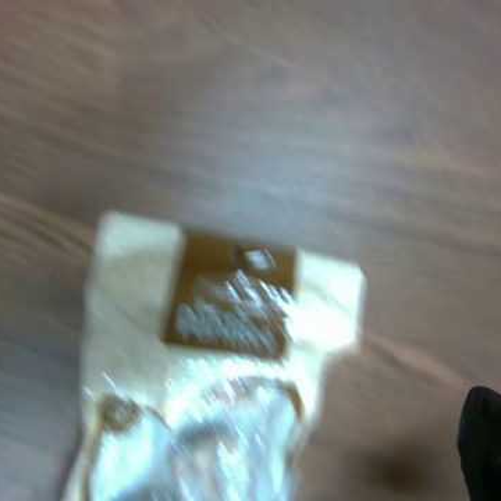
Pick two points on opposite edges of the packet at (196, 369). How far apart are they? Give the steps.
Actual size ≈ 14.2 cm
Edge pixels: (82, 355), (319, 386)
Size in the image = sqrt((319 - 82)^2 + (386 - 355)^2) = 239 px
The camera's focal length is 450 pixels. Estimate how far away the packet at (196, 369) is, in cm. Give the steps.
Distance = focal length * actual size / size in the image = 450 * 14.2 / 239 = 26.7 cm
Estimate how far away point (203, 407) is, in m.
0.25
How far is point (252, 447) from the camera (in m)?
0.26
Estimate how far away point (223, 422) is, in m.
0.25
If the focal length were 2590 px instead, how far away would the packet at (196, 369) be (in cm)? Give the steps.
Distance = focal length * actual size / size in the image = 2590 * 14.2 / 239 = 153.9 cm
